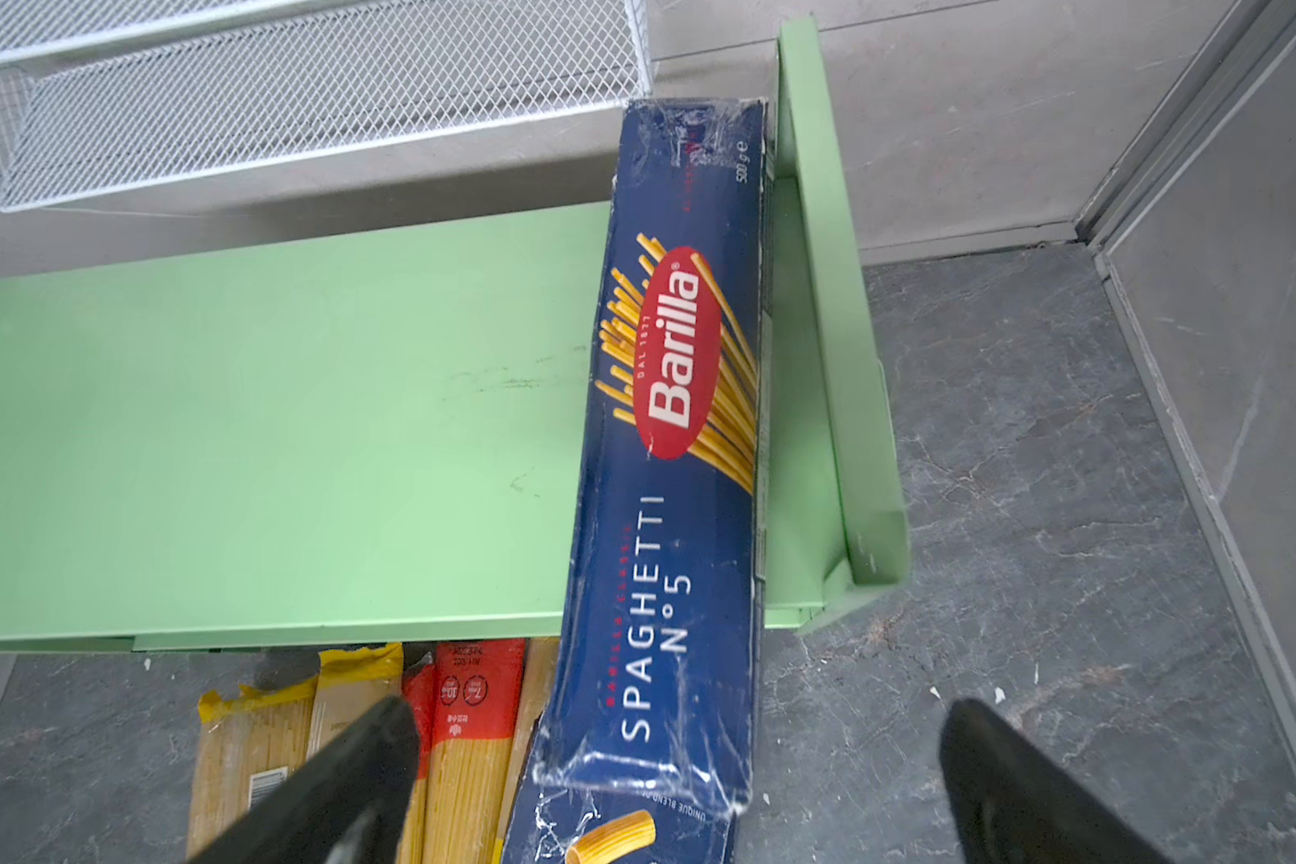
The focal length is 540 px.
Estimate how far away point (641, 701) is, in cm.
16.7
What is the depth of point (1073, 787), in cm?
7.2
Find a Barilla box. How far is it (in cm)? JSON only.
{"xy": [648, 718], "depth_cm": 16.6}
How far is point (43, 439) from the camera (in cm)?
27.3
